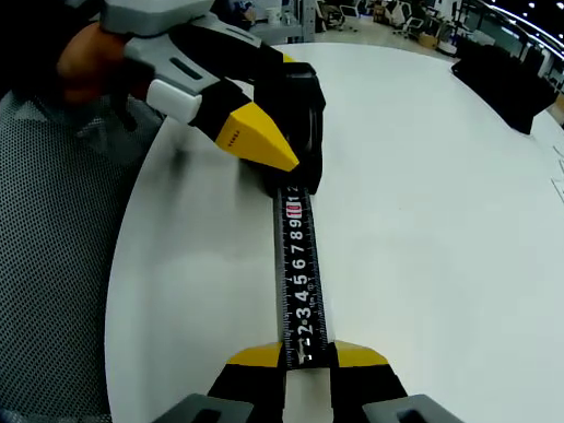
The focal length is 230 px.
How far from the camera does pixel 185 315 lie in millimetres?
132

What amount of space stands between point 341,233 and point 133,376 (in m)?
0.183

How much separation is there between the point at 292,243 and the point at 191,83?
11.2cm

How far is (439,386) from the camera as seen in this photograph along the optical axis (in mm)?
86

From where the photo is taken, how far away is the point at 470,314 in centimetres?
10.8

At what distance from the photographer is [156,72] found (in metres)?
0.096

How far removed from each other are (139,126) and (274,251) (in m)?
0.252

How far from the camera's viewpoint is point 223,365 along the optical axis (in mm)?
112

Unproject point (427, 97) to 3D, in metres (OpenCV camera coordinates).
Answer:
(0.210, -0.177, 0.266)

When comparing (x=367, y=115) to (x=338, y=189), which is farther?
(x=367, y=115)

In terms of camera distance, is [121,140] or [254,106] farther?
[121,140]

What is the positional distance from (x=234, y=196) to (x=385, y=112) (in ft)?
0.650

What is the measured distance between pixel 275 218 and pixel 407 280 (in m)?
0.098

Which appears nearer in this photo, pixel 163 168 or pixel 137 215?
pixel 137 215

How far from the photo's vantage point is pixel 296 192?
0.538 feet

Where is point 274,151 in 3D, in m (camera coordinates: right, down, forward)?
(-0.004, -0.034, 0.129)

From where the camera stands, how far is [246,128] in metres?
0.121

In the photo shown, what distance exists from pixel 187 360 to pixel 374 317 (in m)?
0.119

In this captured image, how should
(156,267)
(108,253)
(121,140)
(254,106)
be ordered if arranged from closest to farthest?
(254,106) → (156,267) → (108,253) → (121,140)

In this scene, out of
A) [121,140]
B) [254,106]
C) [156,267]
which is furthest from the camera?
[121,140]

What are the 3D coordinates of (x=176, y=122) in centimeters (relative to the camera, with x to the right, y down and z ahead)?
(-13.8, -11.7, 26.6)

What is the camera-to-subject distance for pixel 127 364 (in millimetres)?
111

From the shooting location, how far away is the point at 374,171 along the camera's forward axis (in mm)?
185
